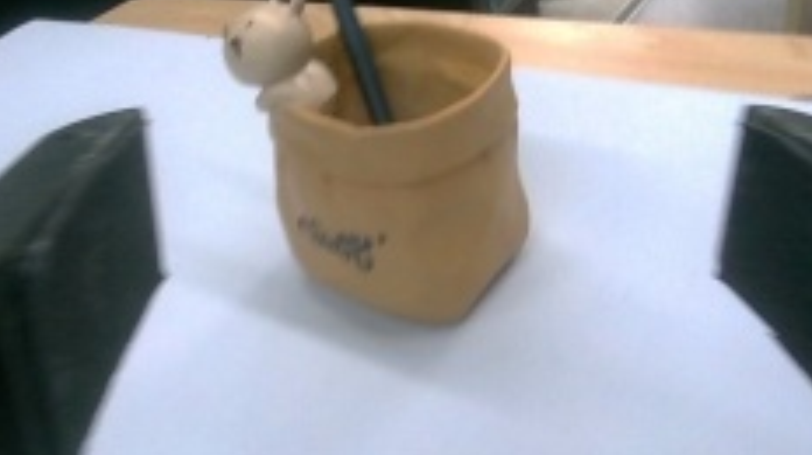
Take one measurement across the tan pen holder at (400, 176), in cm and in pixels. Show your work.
Actual size ≈ 10.2 cm
Opposite edges: (385, 21), (413, 321)
Size in the image = sqrt((413 - 385)^2 + (321 - 21)^2) = 301 px
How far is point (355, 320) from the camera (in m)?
0.259
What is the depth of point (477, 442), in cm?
20.9
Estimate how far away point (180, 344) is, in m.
0.264
